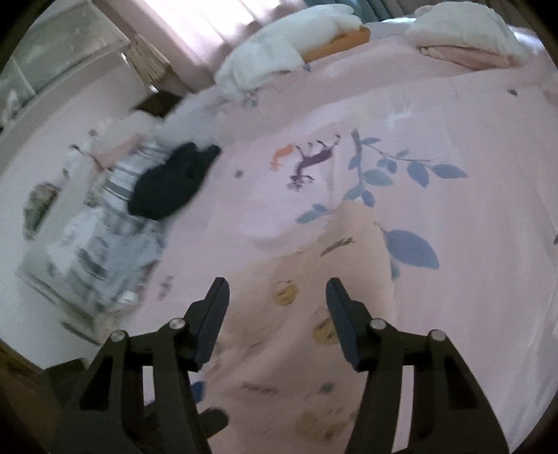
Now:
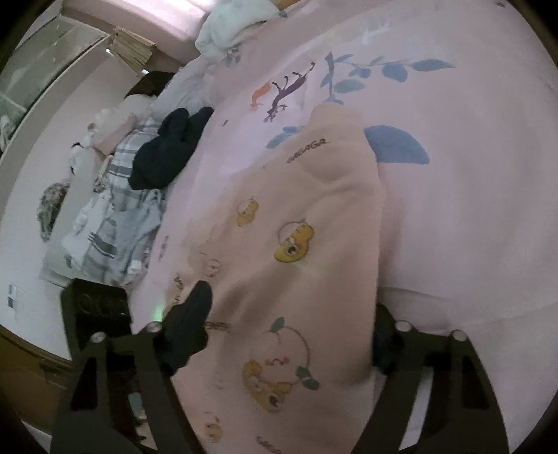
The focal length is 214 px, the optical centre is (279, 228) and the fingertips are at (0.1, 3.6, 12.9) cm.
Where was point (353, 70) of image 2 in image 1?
[381, 160]
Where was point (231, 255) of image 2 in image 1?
[271, 330]
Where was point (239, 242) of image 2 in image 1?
[279, 320]
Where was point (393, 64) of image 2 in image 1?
[417, 163]
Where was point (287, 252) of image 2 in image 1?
[326, 337]
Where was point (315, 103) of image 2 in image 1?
[344, 186]
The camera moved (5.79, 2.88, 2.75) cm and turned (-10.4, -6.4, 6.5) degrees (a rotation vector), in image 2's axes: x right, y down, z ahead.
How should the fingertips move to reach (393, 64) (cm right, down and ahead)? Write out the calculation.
Match in image 1: (417, 163)
Lens distortion: too large to triangulate
Depth by eye ≈ 13.2 cm
Right of the camera ≈ 10.5 cm
Down from the camera ≈ -15.0 cm
From the fingertips = (right, down, depth) − fingertips = (10.5, -15.0, 13.2) − (0.1, 3.6, 12.9) = (10.4, -18.6, 0.3) cm
Would closing now pinch that exact spot? no
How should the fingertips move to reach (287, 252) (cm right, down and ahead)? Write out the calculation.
Match in image 1: (326, 337)
Lens distortion: too large to triangulate
Depth by eye ≈ 11.0 cm
Right of the camera = (x − centre x) × depth ÷ focal length = (287 − 279) × 11.0 ÷ 214 = 0.4 cm
Down from the camera = (y − centre y) × depth ÷ focal length = (252 − 228) × 11.0 ÷ 214 = 1.2 cm
From the fingertips = (right, down, depth) − fingertips = (0.4, 1.2, 11.0) − (0.1, 3.6, 12.9) = (0.3, -2.4, -1.9) cm
Would closing now pinch that exact spot? no
